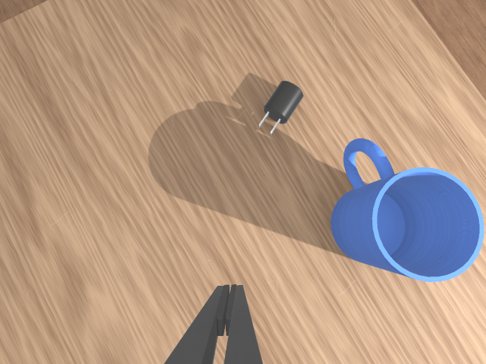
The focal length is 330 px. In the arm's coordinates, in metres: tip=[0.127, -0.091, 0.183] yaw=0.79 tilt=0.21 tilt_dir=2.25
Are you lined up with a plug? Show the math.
Plug: at (282, 103)
Where the gripper would land: (240, 253)
Gap right in the image: about 0.040 m
Gap up in the image: about 0.134 m
Image right, in the arm's axes = (cos(yaw), sin(yaw)) = (cos(0.79), sin(0.79)) = (0.704, 0.710)
Image up, in the arm's axes = (-sin(yaw), cos(yaw)) = (-0.710, 0.704)
Move = gap right * image right + gap up * image up = 0.040 * (0.704, 0.710) + 0.134 * (-0.710, 0.704) = (-0.067, 0.123) m
Goal = tip + move = (0.127, -0.091) + (-0.067, 0.123) = (0.060, 0.032) m
Length of the move = sqrt((-0.067)^2 + 0.123^2) = 0.140 m
Lined up (within 0.02 m)? 0.140 >= 0.02, so no
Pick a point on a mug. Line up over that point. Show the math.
Mug: at (408, 219)
Where the gripper would land: (240, 253)
Gap right in the image: about 0.153 m
Gap up in the image: about 0.028 m
Image right, in the arm's axes = (cos(yaw), sin(yaw)) = (cos(0.79), sin(0.79)) = (0.704, 0.710)
Image up, in the arm's axes = (-sin(yaw), cos(yaw)) = (-0.710, 0.704)
Move = gap right * image right + gap up * image up = 0.153 * (0.704, 0.710) + 0.028 * (-0.710, 0.704) = (0.088, 0.128) m
Goal = tip + move = (0.127, -0.091) + (0.088, 0.128) = (0.215, 0.037) m
Length of the move = sqrt(0.088^2 + 0.128^2) = 0.155 m
Already lined up (within 0.02 m)? 0.155 >= 0.02, so no
